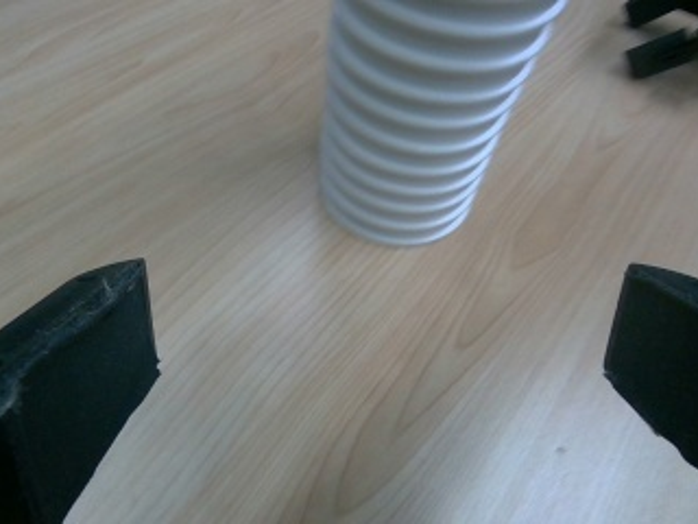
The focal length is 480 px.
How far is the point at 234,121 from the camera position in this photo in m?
0.298

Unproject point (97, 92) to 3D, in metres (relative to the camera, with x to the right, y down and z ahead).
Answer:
(-0.165, -0.111, 0.304)

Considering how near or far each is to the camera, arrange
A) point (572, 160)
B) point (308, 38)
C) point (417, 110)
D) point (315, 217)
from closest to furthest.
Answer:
point (417, 110) < point (315, 217) < point (572, 160) < point (308, 38)

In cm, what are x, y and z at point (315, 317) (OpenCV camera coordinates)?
(-1.6, 2.6, 22.2)

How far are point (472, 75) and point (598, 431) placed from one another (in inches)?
6.11

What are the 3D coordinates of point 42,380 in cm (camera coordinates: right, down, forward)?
(-4.0, 1.6, 6.0)

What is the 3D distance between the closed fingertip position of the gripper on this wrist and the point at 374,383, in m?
0.103

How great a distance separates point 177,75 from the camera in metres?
0.322

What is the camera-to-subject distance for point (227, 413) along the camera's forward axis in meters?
0.192

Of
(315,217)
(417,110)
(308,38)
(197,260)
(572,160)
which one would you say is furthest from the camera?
(308,38)

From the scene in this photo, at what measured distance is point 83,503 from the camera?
6.65 inches

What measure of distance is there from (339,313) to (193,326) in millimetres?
67

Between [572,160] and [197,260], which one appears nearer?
[197,260]

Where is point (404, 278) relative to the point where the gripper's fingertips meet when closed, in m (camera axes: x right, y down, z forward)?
(0.021, 0.001, 0.126)

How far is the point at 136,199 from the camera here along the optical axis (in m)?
0.254

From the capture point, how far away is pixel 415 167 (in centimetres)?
21.0

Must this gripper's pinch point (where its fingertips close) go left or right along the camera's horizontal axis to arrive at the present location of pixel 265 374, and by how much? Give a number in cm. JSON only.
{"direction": "left", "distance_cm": 4.3}

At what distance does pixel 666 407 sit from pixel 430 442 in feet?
0.413

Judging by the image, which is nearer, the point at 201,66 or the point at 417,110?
the point at 417,110

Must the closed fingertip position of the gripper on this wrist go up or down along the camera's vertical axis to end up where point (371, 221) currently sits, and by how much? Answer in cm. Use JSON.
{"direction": "up", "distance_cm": 2.8}

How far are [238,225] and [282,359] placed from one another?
0.079 meters

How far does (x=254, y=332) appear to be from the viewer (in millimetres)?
214

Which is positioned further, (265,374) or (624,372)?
(265,374)

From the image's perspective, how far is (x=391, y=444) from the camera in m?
0.192

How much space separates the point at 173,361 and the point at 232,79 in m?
0.207

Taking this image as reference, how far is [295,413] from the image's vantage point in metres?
0.195

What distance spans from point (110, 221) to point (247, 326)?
9.8cm
